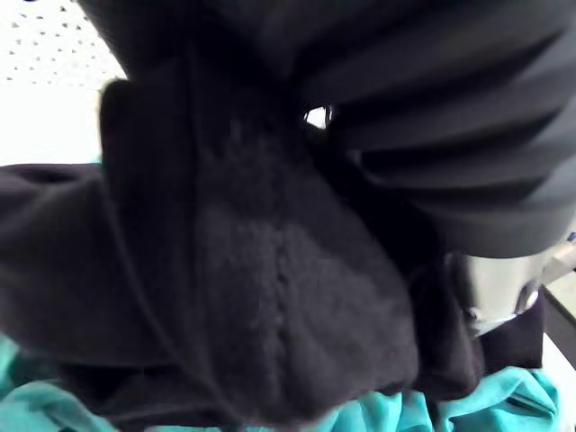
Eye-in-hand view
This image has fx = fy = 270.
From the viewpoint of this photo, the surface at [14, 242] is 66 millimeters away.
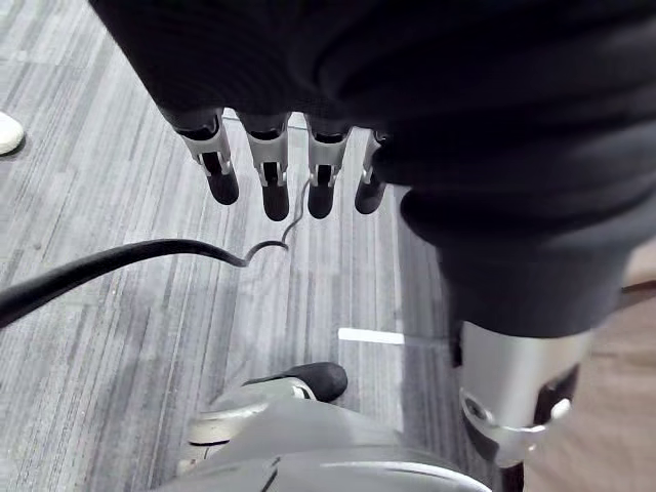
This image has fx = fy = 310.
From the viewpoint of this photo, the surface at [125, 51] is 73 millimeters away.
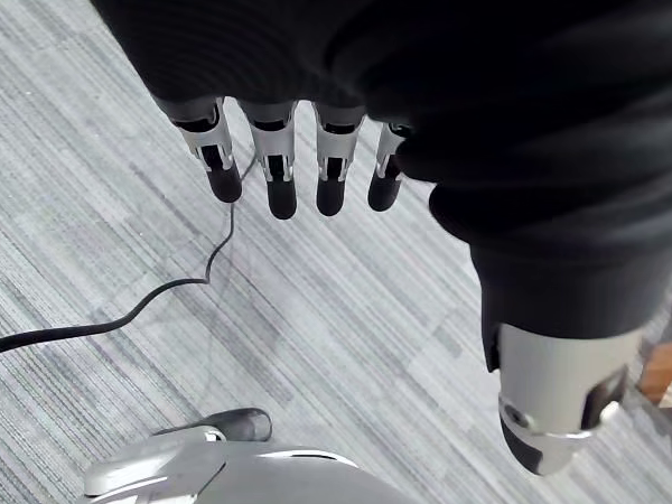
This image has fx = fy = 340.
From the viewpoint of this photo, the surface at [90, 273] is 584 millimeters away.
